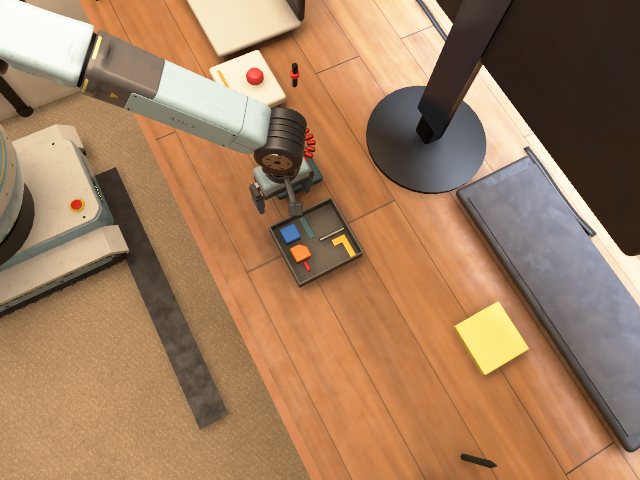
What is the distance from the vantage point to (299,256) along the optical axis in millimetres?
1013

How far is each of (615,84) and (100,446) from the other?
1.662 meters

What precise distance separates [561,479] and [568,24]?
0.796 metres

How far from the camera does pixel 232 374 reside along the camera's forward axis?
166.7 centimetres

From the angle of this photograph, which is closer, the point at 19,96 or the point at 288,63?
the point at 288,63

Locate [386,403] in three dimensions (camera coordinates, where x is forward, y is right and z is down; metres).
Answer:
(0.958, 0.128, 0.316)

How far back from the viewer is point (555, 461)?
94.2cm

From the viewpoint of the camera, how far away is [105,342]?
65.98 inches

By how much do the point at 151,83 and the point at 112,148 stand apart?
1.367 m

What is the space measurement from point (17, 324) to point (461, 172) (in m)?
1.519

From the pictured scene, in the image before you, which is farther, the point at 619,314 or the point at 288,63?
the point at 288,63

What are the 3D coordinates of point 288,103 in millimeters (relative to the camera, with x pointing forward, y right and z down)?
(1161, -74, -320)

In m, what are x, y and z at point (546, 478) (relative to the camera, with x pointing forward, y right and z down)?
(0.932, 0.425, 0.448)

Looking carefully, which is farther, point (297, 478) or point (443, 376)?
point (297, 478)

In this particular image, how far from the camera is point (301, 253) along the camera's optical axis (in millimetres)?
1016

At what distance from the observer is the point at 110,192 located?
183.8 centimetres

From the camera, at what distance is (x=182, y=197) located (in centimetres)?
106.5

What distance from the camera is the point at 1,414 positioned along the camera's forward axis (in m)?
1.585

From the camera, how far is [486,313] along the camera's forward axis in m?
1.009

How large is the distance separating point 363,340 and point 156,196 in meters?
1.169

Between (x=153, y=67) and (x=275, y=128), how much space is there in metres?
0.196

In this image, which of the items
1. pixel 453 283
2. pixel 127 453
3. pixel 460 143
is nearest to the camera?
pixel 453 283

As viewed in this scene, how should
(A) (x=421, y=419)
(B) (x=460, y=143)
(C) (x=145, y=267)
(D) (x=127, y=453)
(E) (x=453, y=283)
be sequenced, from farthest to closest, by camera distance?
1. (C) (x=145, y=267)
2. (D) (x=127, y=453)
3. (B) (x=460, y=143)
4. (E) (x=453, y=283)
5. (A) (x=421, y=419)
